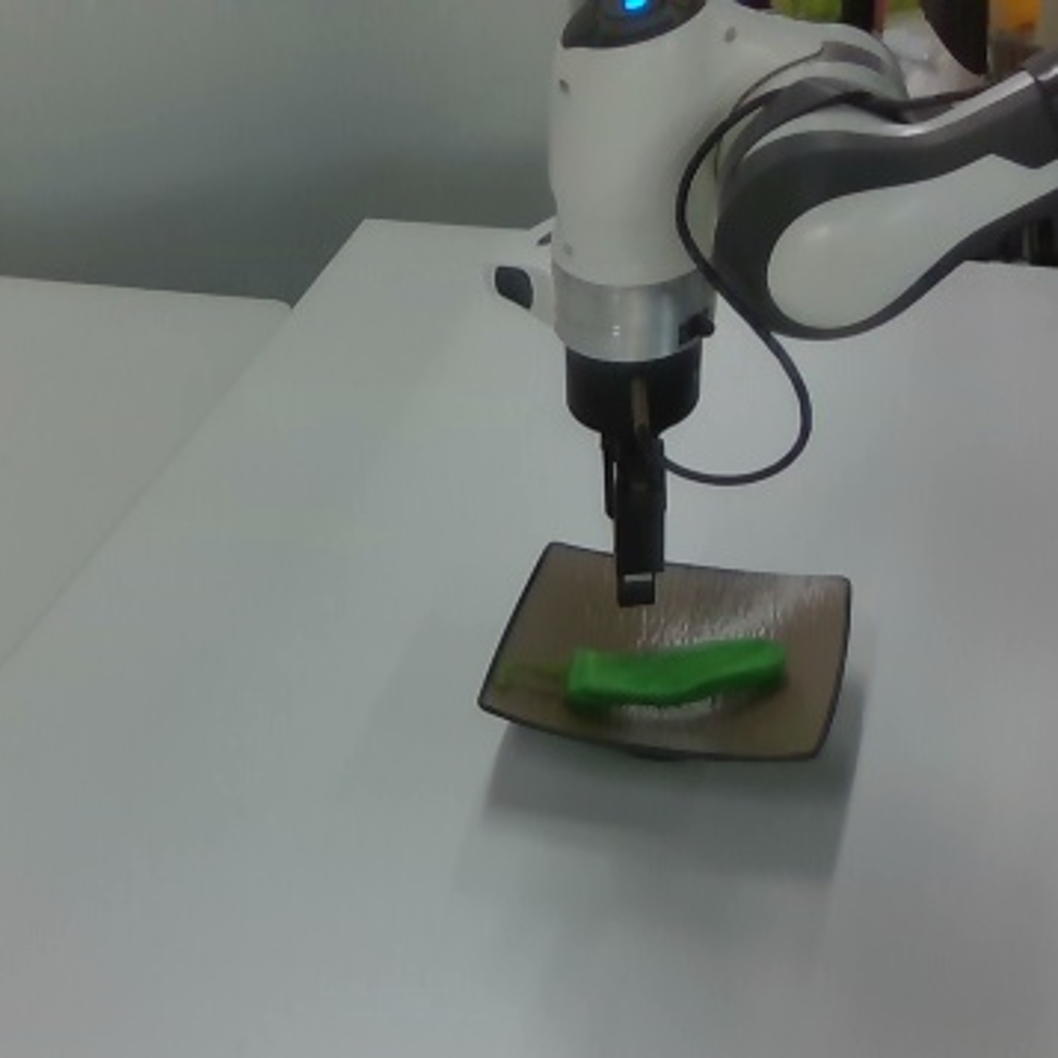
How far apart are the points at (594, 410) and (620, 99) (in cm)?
19.1
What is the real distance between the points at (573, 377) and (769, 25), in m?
0.213
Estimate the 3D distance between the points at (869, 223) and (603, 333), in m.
0.180
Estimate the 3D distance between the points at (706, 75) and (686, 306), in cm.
12.4
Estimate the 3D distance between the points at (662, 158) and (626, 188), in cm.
2.2
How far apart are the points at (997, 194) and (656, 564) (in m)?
0.289
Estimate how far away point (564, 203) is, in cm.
93.2
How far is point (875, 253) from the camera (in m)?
0.817
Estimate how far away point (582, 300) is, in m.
0.960
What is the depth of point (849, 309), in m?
0.838
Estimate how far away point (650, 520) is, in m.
1.014
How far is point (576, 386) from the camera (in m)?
1.016
